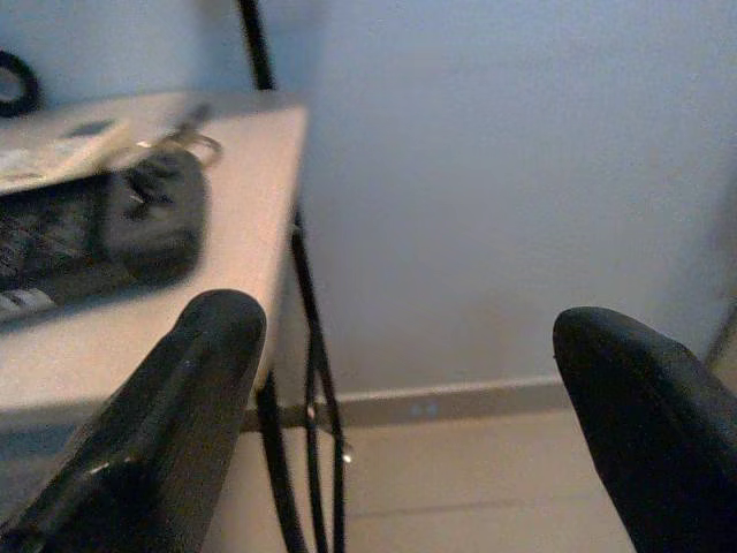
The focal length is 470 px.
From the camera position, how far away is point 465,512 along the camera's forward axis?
82.9cm

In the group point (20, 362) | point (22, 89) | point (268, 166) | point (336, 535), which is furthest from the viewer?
point (336, 535)

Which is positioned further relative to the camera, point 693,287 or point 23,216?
point 693,287

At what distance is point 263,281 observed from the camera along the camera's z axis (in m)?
0.268

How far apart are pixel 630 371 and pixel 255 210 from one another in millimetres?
292

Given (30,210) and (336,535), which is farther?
(336,535)

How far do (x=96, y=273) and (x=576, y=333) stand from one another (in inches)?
9.72

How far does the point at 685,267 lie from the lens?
31.31 inches

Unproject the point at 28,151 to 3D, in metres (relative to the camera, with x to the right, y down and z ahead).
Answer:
(-0.281, -0.105, 0.387)

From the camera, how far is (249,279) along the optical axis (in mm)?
271

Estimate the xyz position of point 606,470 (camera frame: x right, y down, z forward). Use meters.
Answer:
(0.042, 0.034, 0.085)

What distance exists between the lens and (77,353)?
248mm

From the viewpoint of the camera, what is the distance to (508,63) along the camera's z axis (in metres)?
0.575

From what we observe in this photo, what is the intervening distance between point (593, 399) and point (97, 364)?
0.238 meters

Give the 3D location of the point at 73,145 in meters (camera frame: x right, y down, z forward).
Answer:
(-0.244, -0.109, 0.385)

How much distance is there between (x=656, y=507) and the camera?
2.75 inches

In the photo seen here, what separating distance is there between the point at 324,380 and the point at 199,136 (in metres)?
0.517

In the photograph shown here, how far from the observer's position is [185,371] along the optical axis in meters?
0.069

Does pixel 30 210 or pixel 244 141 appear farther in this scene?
pixel 244 141

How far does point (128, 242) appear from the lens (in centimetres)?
25.4

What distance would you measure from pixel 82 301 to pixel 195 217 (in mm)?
80

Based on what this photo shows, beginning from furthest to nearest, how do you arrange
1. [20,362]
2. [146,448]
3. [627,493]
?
1. [20,362]
2. [627,493]
3. [146,448]

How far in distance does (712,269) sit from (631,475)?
0.903 meters
